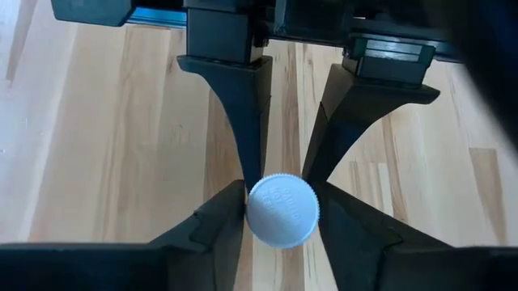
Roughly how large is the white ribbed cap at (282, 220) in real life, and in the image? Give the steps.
Actual span ≈ 2.5 cm
Edges: (282, 174), (282, 247)
Apparent span = 247 - 174 = 73 px
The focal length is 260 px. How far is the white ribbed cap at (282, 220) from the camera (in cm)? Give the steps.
Distance = focal length · actual span / apparent span = 260 · 2.5 / 73 = 8.9 cm
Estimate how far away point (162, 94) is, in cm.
25.0
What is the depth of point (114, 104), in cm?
24.2
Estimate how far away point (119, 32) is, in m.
0.26
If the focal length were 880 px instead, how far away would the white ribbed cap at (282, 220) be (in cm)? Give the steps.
Distance = focal length · actual span / apparent span = 880 · 2.5 / 73 = 30.1 cm
